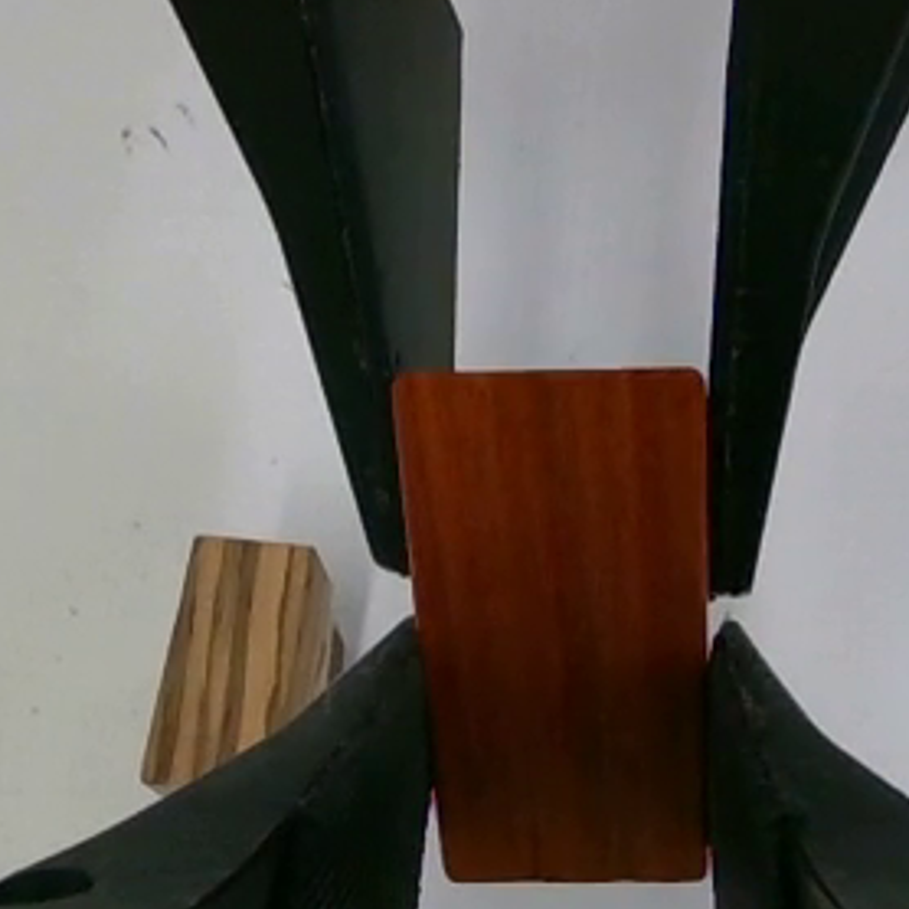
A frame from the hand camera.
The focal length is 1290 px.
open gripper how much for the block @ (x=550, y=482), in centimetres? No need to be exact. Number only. 3
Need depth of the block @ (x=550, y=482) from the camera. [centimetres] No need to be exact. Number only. 13
